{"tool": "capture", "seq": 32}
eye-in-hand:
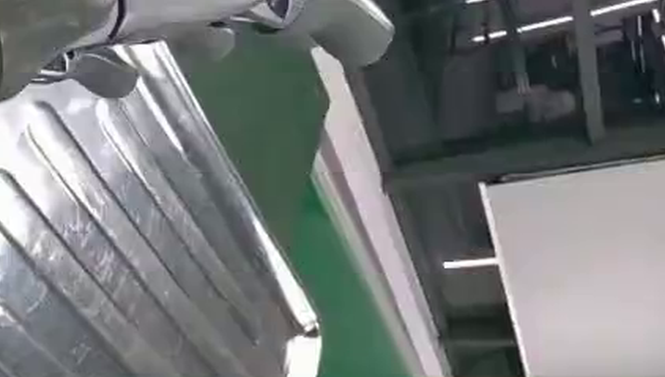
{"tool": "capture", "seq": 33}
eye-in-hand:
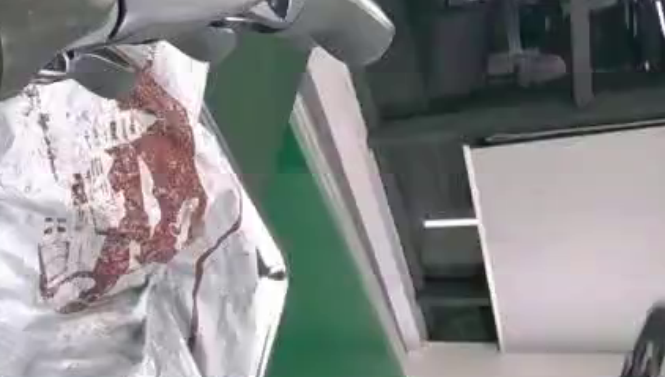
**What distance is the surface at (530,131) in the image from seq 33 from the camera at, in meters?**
3.18 meters

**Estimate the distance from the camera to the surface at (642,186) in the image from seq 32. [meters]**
3.07 meters

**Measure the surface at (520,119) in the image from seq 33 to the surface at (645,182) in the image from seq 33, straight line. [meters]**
0.58 meters

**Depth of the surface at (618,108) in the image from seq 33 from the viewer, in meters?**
3.04 meters

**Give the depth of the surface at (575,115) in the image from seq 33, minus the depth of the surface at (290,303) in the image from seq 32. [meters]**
2.61 meters

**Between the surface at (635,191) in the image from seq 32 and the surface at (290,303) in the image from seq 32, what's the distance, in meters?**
2.90 meters

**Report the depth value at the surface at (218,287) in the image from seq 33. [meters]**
0.40 meters

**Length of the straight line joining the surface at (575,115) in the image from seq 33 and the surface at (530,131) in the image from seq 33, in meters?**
0.19 meters

